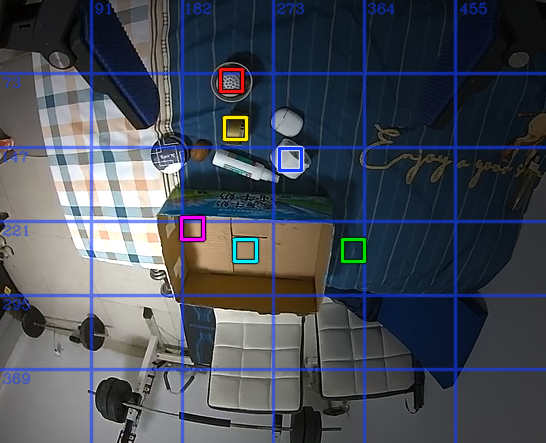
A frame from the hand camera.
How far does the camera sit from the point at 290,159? 52.0 cm
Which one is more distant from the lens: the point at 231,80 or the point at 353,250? the point at 353,250
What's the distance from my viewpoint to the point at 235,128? 49.4 cm
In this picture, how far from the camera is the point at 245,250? 70.4 cm
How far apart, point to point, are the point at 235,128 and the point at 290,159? 10.6 cm
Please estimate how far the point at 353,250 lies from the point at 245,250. 23.9 cm
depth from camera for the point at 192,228 67.6 cm
